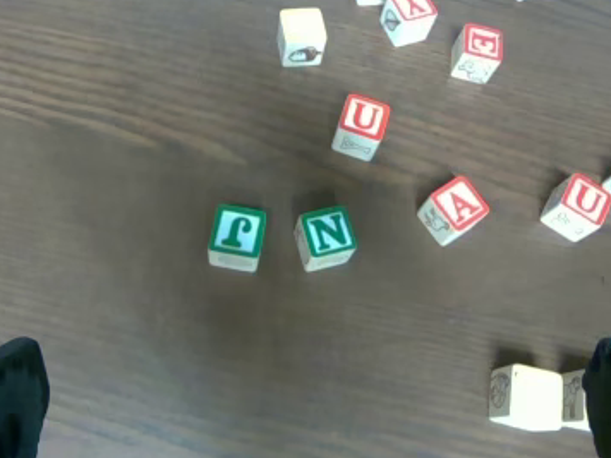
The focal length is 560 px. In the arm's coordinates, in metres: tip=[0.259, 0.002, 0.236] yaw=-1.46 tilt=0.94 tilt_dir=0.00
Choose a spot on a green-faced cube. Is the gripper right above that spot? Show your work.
Green-faced cube: pixel (235, 241)
Spot straight below the gripper: (243, 432)
Offset right in the image: about -0.012 m
Offset up in the image: about 0.102 m
Image right, in the arm's axes = (cos(yaw), sin(yaw)) = (cos(-1.46), sin(-1.46)) = (0.111, -0.994)
Image up, in the arm's axes = (-sin(yaw), cos(yaw)) = (0.994, 0.111)
Move = offset right * image right + offset up * image up = -0.012 * (0.111, -0.994) + 0.102 * (0.994, 0.111) = (0.100, 0.023) m
Target = tip + move = (0.259, 0.002) + (0.100, 0.023) = (0.359, 0.025) m
Distance to move = sqrt(0.100^2 + 0.023^2) = 0.103 m
Lined up (within 0.02 m)? 0.103 >= 0.02, so no
